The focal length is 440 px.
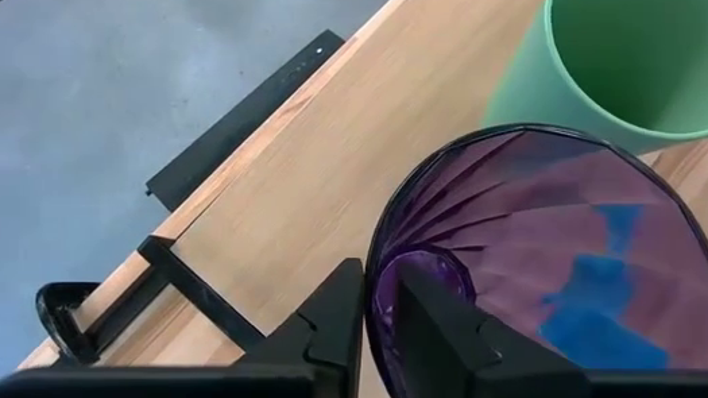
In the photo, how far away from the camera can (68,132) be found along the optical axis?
122.9 cm

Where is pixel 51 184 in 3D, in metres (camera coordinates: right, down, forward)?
(-0.841, -0.042, 1.187)

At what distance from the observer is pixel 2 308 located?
43.25 inches

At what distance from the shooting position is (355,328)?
75 millimetres

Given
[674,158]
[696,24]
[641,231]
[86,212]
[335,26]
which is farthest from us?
[335,26]

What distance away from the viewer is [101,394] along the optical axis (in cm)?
3.4

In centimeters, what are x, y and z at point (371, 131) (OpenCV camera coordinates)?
(1.1, -4.3, 28.2)

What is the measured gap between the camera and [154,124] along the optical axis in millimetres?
1250

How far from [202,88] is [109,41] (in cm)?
33.7

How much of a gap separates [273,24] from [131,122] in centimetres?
52.0

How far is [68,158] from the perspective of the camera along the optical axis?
3.966ft

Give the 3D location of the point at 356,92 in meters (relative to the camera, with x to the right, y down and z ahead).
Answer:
(0.002, -0.070, 0.288)

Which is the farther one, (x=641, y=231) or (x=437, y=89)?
(x=437, y=89)

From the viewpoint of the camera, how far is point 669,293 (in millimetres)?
130

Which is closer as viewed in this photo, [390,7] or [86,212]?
[390,7]

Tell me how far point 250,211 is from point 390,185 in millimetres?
88

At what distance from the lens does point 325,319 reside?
0.072 metres

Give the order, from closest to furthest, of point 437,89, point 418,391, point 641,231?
point 418,391, point 641,231, point 437,89

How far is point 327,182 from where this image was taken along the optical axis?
0.273 meters

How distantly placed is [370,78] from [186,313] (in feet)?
0.881

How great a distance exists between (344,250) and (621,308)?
15.5cm

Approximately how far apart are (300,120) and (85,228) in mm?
1126

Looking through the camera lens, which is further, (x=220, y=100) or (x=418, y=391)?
(x=220, y=100)
